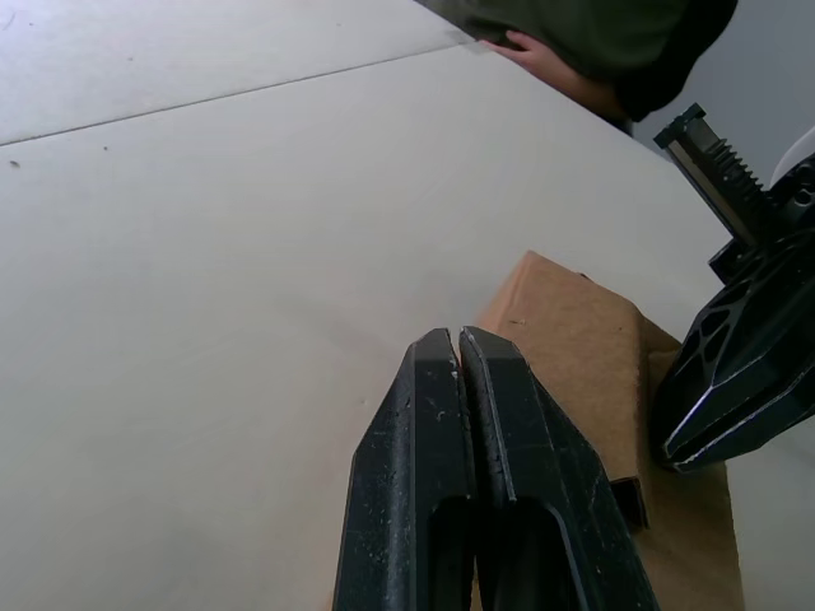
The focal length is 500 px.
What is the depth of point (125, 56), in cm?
25.1
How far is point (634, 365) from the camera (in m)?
0.118
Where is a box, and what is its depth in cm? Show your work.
Pixel: (572, 339)
Edges: (526, 253), (742, 587)
Size in pixels = √((742 − 526)² + (587 − 253)²) = 398 px
Actual size ≈ 9.3 cm
Distance = focal length × actual size / size in pixels = 500 × 9.3 / 398 = 11.7 cm
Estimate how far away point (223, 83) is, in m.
0.271
